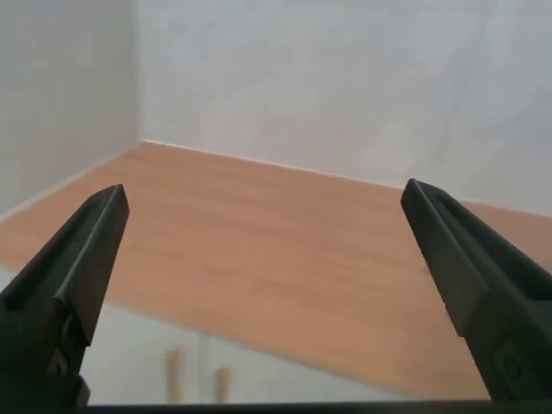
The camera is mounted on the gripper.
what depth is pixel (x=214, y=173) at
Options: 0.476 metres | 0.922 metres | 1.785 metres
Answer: 0.922 metres
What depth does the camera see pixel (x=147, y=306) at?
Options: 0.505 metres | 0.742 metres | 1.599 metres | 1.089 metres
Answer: 0.505 metres
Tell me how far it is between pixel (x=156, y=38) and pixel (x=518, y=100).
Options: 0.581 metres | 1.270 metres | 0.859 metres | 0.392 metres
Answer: 0.859 metres
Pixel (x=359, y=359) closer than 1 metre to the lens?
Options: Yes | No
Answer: Yes
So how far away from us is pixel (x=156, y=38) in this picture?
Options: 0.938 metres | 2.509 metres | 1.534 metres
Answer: 0.938 metres
